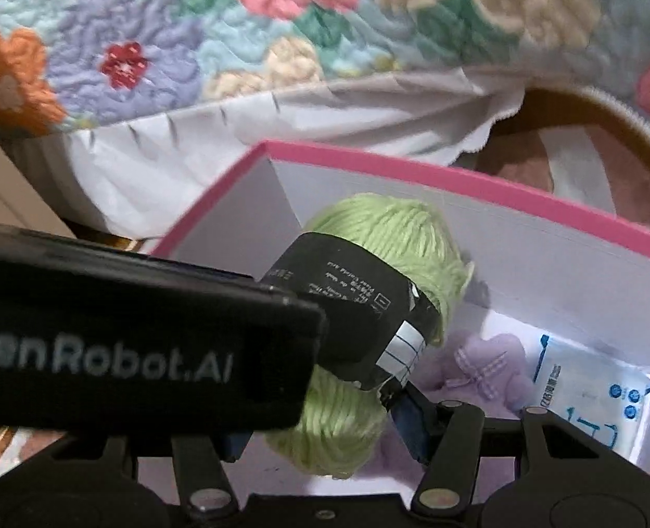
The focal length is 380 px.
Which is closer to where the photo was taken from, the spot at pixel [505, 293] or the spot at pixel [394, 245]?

the spot at pixel [394, 245]

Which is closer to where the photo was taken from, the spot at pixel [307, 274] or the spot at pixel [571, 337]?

the spot at pixel [307, 274]

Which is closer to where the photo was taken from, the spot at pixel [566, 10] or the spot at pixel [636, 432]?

the spot at pixel [566, 10]

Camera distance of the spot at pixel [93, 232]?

16.7 inches

